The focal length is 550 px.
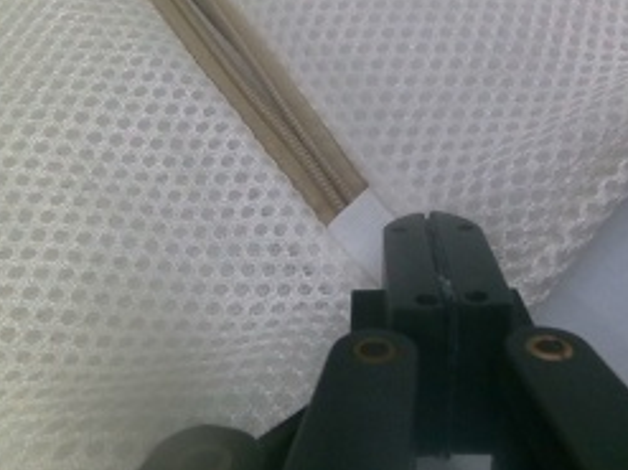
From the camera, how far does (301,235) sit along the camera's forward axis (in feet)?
0.333

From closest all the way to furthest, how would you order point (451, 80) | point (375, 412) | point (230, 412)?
point (375, 412), point (230, 412), point (451, 80)

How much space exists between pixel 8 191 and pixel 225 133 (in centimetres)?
4.1

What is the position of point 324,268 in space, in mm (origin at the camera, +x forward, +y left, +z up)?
(99, -2, -6)

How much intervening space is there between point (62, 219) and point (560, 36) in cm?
11.3

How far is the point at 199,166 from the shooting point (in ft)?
0.367

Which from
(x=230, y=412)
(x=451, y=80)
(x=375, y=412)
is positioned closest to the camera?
(x=375, y=412)

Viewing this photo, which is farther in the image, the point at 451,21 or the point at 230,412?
the point at 451,21

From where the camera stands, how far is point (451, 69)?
0.120m

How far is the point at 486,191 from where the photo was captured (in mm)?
99

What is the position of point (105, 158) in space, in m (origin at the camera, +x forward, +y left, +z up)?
(0.113, 0.040, 0.015)

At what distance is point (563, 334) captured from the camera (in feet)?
0.220

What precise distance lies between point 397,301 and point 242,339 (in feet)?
0.108

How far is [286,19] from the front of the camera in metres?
0.139

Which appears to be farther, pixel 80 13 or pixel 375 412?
pixel 80 13

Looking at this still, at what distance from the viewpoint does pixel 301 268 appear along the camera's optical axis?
0.099 meters

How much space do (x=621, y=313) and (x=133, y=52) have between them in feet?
0.404

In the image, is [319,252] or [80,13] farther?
[80,13]

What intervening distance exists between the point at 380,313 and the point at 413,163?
0.038m

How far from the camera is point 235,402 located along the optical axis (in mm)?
89

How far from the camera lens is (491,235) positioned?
0.096 meters

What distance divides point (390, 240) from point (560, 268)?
1.24 inches

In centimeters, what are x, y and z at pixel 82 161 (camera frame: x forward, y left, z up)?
(11.3, 4.4, 1.4)
